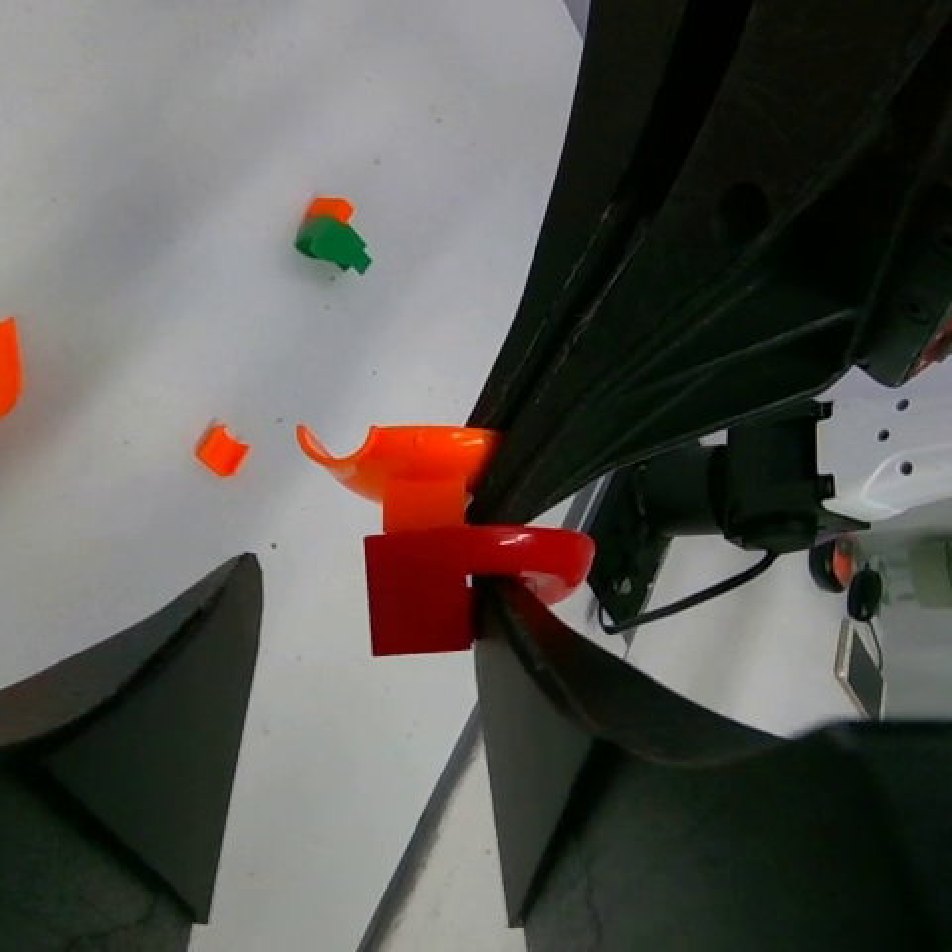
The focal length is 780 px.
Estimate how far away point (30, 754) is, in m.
0.057
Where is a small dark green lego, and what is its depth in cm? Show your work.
Location: (324, 238)
Opposite edges: (300, 229), (370, 256)
Span in the image = √((370 - 300)² + (256 - 229)²) = 75 px
Physical span ≈ 3.6 cm
Distance from the camera = focal length × physical span / span in the image = 780 × 3.6 / 75 = 37.4 cm
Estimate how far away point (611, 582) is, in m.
0.522
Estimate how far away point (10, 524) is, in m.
0.272
